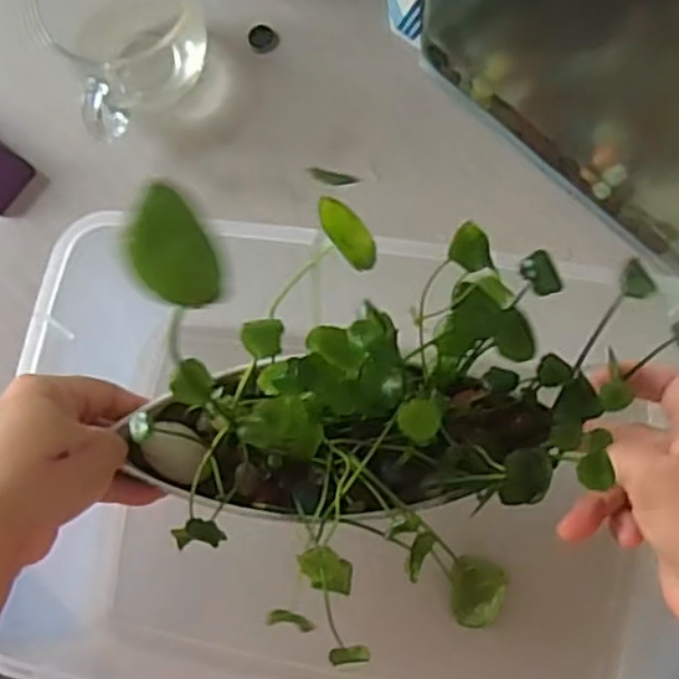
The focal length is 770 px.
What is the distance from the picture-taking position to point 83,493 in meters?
0.336

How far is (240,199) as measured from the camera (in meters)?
0.589

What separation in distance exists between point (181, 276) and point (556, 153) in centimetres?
37.0

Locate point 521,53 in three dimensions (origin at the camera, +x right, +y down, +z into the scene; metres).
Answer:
(0.117, -0.176, 0.563)

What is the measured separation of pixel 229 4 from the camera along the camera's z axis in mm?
618

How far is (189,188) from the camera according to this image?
58.4 cm

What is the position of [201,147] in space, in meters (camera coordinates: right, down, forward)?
(-0.101, -0.129, 0.591)

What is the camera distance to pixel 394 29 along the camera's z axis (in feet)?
1.972

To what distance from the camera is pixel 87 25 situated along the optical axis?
1.956ft

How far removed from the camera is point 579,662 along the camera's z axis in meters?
0.450

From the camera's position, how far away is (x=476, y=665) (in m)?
0.458

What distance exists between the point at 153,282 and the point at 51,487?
0.423 ft

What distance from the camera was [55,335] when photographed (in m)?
0.429

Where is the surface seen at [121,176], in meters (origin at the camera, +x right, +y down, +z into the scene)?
(-0.157, -0.107, 0.578)
